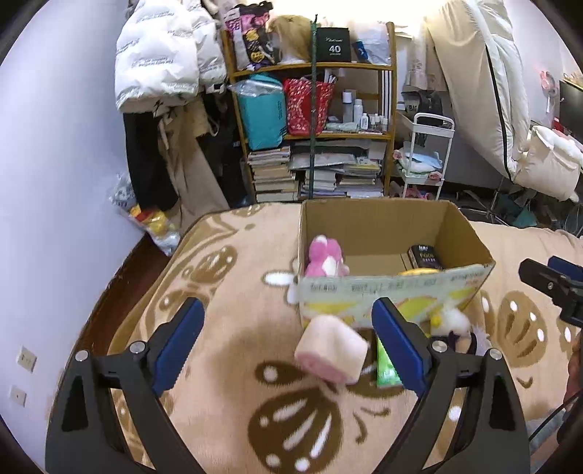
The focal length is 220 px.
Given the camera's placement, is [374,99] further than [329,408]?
Yes

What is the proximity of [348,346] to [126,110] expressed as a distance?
771 millimetres

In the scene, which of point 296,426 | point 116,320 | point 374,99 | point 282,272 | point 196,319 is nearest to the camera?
point 196,319

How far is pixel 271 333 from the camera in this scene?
0.274 m

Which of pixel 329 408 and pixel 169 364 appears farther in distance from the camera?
pixel 329 408

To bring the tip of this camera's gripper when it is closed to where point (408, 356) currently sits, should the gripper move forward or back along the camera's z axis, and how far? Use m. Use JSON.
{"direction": "back", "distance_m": 0.063}

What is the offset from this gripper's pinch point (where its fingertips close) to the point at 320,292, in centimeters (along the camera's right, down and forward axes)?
(3.1, 1.8, 8.1)

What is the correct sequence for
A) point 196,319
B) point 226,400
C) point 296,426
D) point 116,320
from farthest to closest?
point 116,320 → point 226,400 → point 296,426 → point 196,319

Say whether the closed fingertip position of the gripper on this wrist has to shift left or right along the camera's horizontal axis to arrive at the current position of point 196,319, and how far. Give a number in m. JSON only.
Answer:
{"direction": "left", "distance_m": 0.045}

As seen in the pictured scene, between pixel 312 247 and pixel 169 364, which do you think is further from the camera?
pixel 312 247

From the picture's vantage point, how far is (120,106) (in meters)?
0.419

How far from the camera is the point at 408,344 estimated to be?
7.0 cm

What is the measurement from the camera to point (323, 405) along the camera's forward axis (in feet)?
0.663

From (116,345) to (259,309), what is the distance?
1.055ft

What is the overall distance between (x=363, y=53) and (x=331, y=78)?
19.3 centimetres

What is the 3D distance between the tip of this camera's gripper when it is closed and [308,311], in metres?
0.118

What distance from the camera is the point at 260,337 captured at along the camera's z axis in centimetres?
27.2

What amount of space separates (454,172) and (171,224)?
1.686 meters

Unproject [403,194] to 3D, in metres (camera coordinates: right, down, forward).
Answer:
(0.503, -0.187, 0.877)

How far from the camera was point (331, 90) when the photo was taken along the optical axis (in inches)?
30.60

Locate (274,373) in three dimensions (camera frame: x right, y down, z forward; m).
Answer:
(-0.017, 0.162, 0.235)

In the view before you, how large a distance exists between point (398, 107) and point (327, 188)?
0.563 metres

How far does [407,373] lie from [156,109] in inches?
34.55

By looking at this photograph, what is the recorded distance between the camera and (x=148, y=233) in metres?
1.076

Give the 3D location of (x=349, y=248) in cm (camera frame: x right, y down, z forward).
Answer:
(9.8, 1.8, 35.4)

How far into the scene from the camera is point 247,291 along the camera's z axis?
13.05 inches

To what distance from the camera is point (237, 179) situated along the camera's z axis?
42.71 inches
